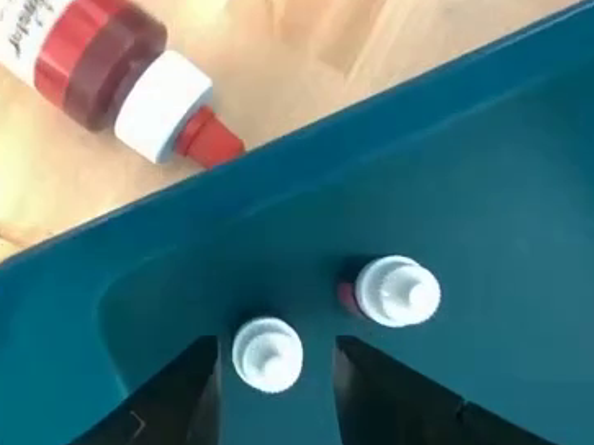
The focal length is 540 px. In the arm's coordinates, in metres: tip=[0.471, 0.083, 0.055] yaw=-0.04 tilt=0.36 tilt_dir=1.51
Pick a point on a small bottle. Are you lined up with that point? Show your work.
Small bottle: pixel (393, 293)
Spot straight below the gripper: (280, 353)
Error right in the image ~ 0.026 m
Error up in the image ~ 0.015 m
Image right, in the arm's axes = (cos(yaw), sin(yaw)) = (cos(-0.04), sin(-0.04)) = (0.999, -0.040)
Image up, in the arm's axes = (-sin(yaw), cos(yaw)) = (0.040, 0.999)
Move = error right * image right + error up * image up = 0.026 * (0.999, -0.040) + 0.015 * (0.040, 0.999) = (0.027, 0.014) m
Goal = tip + move = (0.471, 0.083) + (0.027, 0.014) = (0.498, 0.097) m
Distance to move = sqrt(0.027**2 + 0.014**2) = 0.030 m
Lined up (within 0.02 m)? 0.030 >= 0.02, so no
